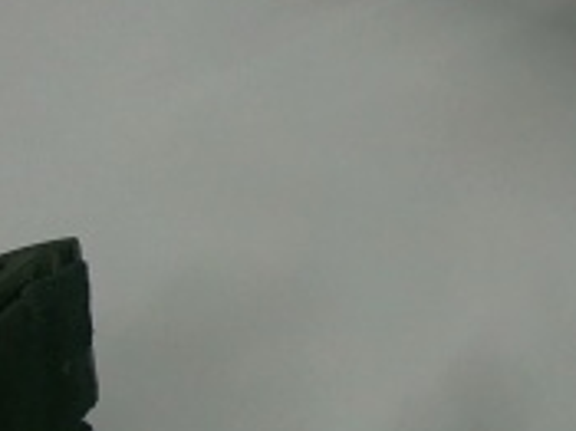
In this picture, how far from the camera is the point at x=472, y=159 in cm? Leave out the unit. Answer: 23.9
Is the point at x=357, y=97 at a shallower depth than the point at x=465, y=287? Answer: no
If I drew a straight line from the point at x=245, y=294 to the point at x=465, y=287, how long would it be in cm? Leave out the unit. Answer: 6.4
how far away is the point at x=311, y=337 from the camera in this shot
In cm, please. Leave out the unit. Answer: 18.5
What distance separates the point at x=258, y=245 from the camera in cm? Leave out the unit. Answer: 20.2
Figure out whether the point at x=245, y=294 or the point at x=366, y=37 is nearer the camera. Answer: point at x=245, y=294
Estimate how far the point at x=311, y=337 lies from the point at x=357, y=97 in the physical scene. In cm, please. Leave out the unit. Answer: 9.8
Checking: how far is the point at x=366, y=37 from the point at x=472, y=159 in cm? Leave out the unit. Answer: 6.7
